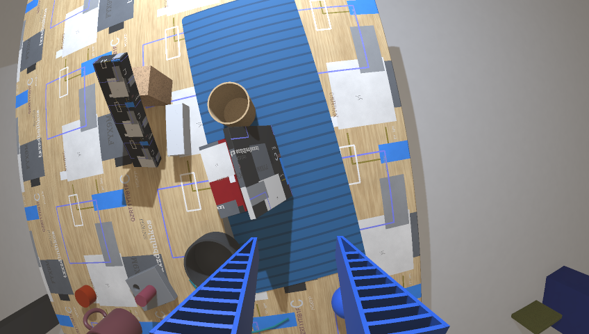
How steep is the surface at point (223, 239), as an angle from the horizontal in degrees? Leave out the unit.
90
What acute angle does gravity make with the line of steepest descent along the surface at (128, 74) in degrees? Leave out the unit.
1
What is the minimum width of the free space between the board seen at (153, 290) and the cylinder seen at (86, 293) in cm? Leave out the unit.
12.2
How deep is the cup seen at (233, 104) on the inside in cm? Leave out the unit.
9.2
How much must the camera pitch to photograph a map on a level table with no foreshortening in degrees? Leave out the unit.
2
